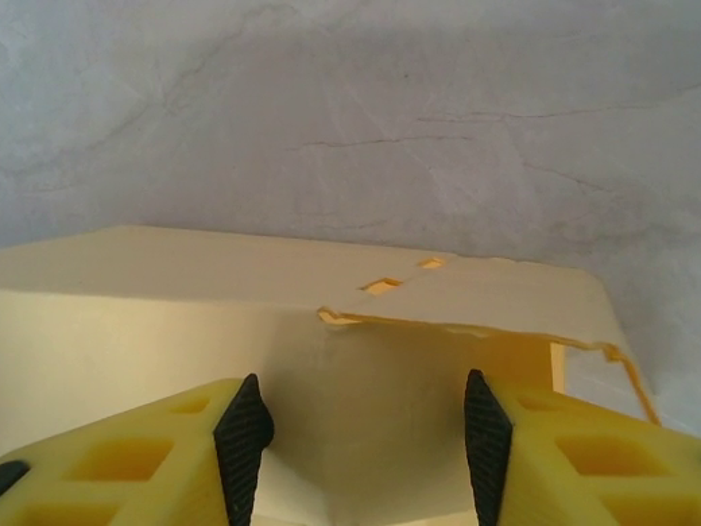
(1) For alignment with the paper box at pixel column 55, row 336, is a rightward move of the end effector required? (Y/N)
Solution: N.
